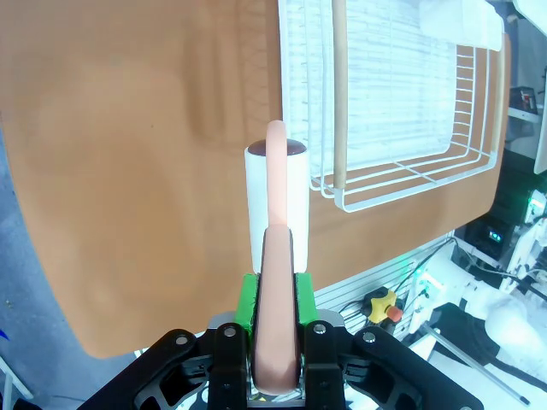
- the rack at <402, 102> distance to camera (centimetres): 50.4
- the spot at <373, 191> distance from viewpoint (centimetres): 54.7
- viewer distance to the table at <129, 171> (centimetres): 34.2
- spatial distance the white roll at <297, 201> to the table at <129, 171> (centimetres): 24.2
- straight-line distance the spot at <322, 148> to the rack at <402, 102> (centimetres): 20.0
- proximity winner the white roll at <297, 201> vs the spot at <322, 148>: white roll at <297, 201>
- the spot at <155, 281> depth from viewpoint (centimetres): 41.0
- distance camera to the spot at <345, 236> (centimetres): 55.6
